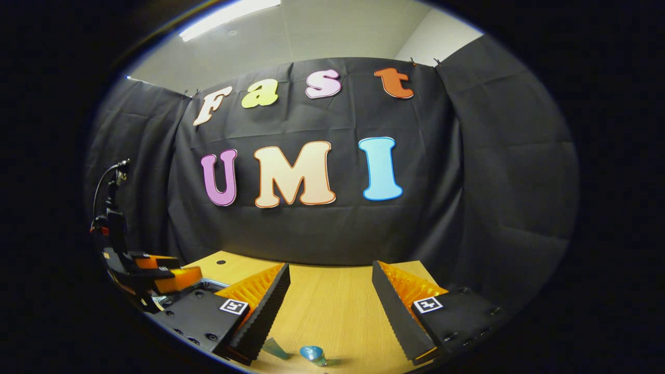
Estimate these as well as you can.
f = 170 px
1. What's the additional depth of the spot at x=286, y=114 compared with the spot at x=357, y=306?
approximately 12.5in
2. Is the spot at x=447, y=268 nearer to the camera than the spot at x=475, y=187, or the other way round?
the spot at x=475, y=187
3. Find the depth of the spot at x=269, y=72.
approximately 30.5in
